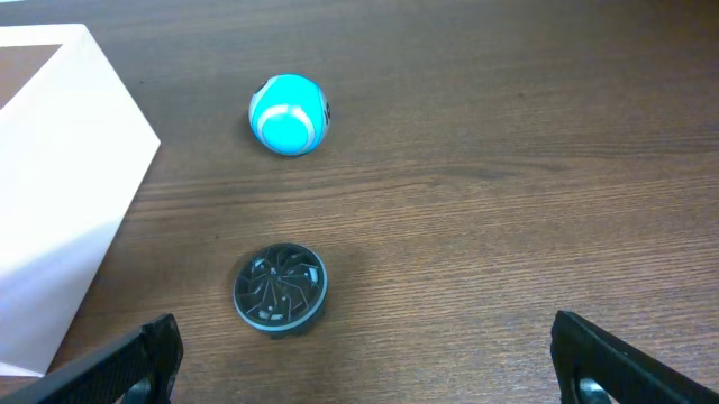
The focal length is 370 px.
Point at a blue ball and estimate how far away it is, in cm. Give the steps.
Pixel: (288, 104)
Opposite edges: (261, 86), (318, 143)
Apparent size = √((318 − 261)² + (143 − 86)²) = 81 px
Real size ≈ 5.7 cm
Distance = focal length × real size / apparent size = 370 × 5.7 / 81 = 26.0 cm
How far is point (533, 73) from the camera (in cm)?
35.0
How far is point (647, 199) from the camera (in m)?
0.254
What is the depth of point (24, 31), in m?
0.237
